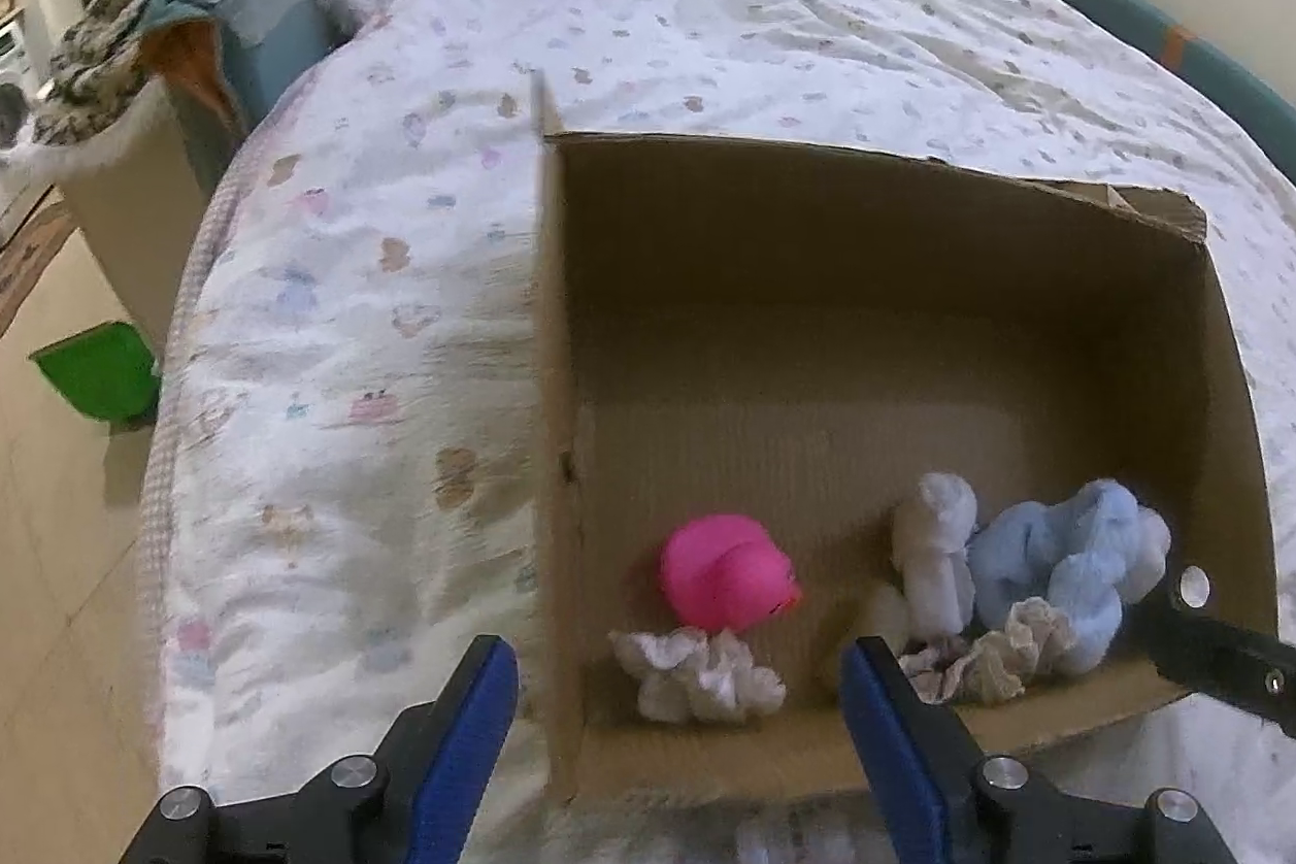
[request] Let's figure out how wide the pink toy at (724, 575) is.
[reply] 4 cm
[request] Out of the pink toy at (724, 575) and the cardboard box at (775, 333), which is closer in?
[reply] the pink toy
